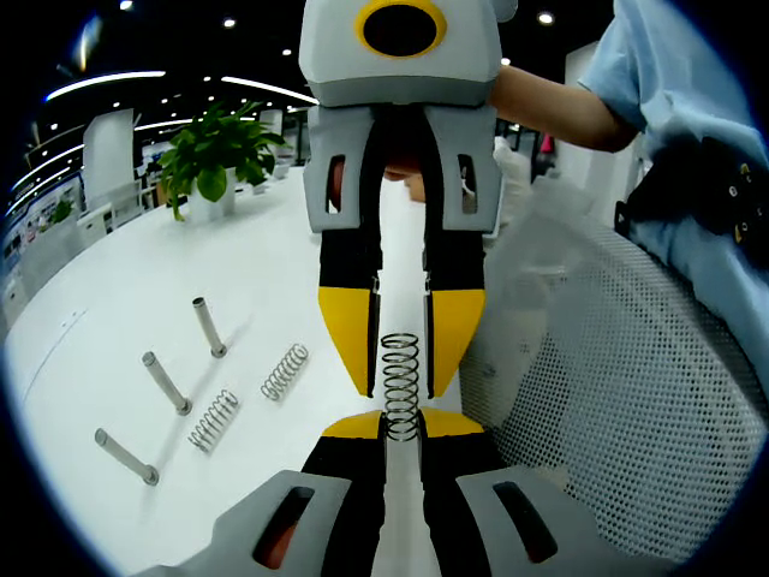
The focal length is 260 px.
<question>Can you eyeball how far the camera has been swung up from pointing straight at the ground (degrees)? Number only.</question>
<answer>58</answer>
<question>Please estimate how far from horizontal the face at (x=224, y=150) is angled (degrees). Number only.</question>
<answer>78</answer>
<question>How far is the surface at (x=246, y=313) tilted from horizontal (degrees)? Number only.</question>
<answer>0</answer>
